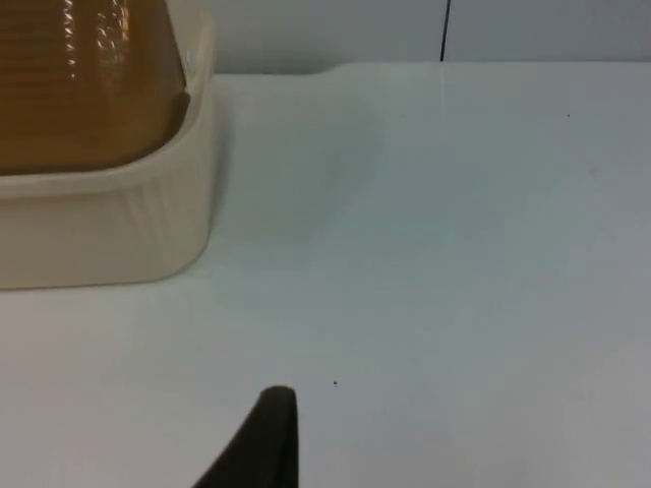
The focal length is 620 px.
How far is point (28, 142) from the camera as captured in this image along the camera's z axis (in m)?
0.411

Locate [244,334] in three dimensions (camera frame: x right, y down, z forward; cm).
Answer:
(-6.2, 5.7, 48.1)

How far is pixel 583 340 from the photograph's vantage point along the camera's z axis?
0.470m

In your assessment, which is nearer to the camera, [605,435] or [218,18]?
[605,435]

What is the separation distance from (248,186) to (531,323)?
291mm

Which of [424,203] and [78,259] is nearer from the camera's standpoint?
[78,259]

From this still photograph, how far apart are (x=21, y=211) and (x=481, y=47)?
21.75 inches

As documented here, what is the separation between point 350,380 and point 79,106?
265mm

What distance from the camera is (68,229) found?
45.6 centimetres

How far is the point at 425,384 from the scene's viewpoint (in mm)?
446

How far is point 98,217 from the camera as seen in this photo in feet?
1.473

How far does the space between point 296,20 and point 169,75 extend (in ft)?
1.026

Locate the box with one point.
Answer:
(103, 225)

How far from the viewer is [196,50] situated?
0.519 m

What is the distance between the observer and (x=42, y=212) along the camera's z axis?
439mm

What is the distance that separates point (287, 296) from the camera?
50.6 centimetres

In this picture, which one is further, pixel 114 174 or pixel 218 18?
pixel 218 18

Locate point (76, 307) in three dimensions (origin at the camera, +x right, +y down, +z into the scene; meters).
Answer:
(-0.200, 0.037, 0.504)
